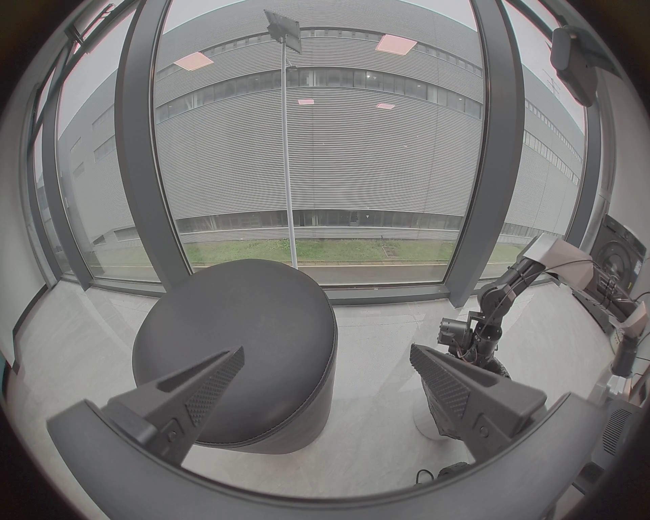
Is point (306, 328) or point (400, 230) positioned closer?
point (306, 328)

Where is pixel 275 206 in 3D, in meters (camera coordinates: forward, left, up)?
(0.657, 0.196, 0.211)

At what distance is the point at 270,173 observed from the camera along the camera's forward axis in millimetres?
589

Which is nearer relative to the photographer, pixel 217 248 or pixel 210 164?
pixel 210 164

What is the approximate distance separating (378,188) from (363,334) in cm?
59.3

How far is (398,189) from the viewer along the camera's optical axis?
0.63 metres

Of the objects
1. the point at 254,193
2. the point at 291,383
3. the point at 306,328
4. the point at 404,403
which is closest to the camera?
the point at 291,383

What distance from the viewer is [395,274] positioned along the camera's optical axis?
845 mm

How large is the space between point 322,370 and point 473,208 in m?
0.87

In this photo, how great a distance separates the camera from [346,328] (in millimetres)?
718

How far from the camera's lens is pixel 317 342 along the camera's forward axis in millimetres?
209

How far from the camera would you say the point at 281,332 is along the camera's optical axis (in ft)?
0.72

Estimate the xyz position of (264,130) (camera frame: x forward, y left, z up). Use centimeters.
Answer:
(50.4, 21.0, 45.0)

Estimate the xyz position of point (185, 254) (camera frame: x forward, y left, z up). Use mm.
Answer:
(732, 698, 25)

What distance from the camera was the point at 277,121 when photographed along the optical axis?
493 millimetres

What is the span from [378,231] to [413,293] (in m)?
0.39

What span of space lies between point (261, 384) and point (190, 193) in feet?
2.58

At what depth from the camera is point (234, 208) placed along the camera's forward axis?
25.68 inches

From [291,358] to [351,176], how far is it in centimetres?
61.0

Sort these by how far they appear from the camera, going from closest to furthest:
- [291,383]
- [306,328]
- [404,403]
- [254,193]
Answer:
1. [291,383]
2. [306,328]
3. [404,403]
4. [254,193]

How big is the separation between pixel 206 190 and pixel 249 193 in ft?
0.63

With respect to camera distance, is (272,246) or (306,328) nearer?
(306,328)

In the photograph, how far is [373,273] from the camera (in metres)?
0.84
